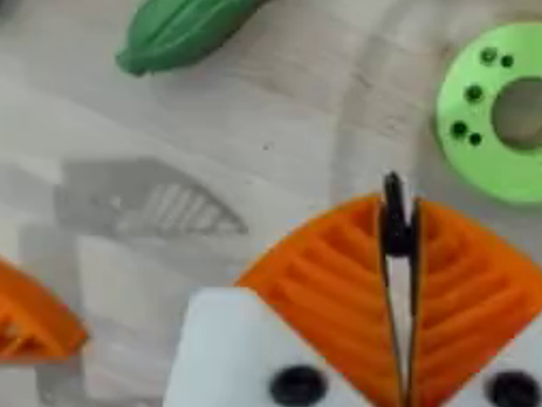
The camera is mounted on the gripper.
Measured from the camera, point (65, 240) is 0.456m away.
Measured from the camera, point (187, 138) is 0.426m away.
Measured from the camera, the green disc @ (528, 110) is 0.378m away.
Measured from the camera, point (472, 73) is 0.362m away.
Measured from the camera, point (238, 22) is 0.395m away.
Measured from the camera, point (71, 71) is 0.433m away.
